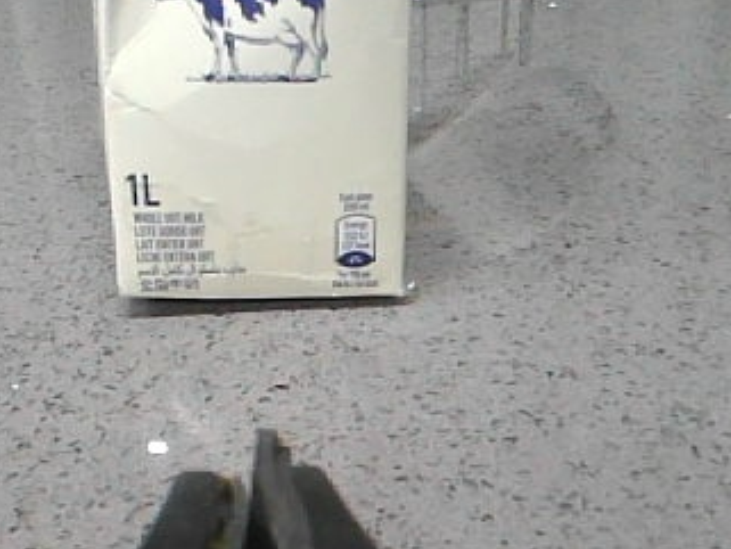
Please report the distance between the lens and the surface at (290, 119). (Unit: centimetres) 26.5
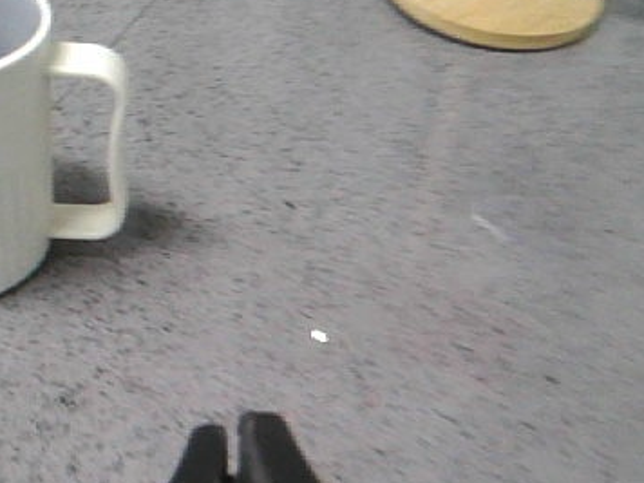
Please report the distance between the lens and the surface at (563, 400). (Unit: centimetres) 32.0
